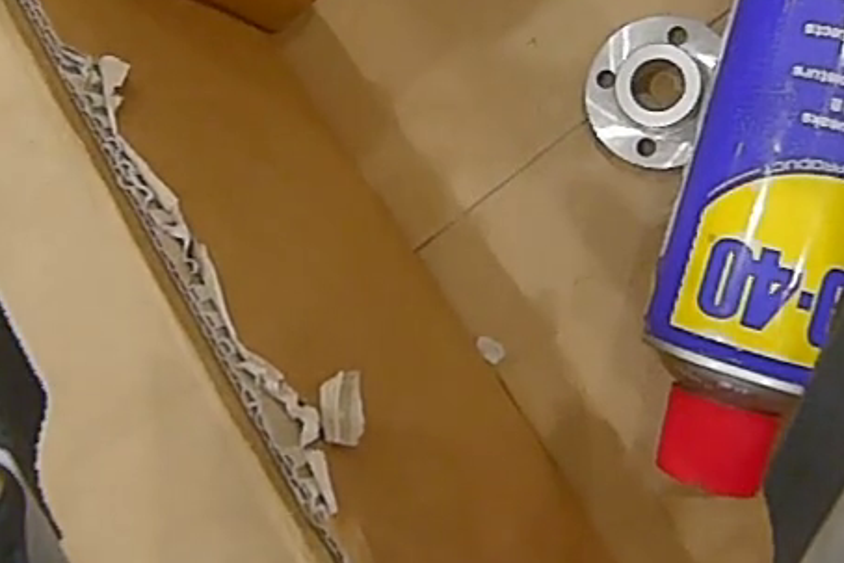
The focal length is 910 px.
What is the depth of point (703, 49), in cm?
32.5
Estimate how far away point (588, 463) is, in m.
0.33
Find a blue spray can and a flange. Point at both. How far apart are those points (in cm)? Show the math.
Blue spray can: at (809, 108), depth ≈ 25.9 cm
Flange: at (653, 93), depth ≈ 33.7 cm
Gap in the image plane ≈ 3.1 cm
Depth gap = 33.7 − 25.9 = 7.8 cm
Straight-line distance = √(gap in the image plane² + depth gap²) = √(3.1² + 7.8²) = 8.4 cm
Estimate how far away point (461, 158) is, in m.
0.36
